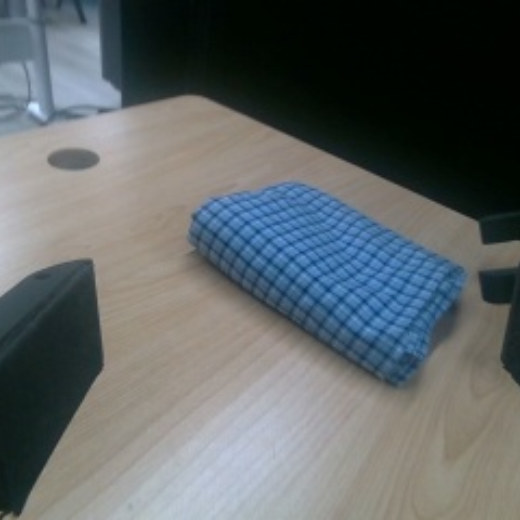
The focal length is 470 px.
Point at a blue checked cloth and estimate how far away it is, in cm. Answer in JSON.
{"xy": [356, 282], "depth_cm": 32.8}
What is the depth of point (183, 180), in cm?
47.3
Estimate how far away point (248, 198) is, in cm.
36.9
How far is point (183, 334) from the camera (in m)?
0.307
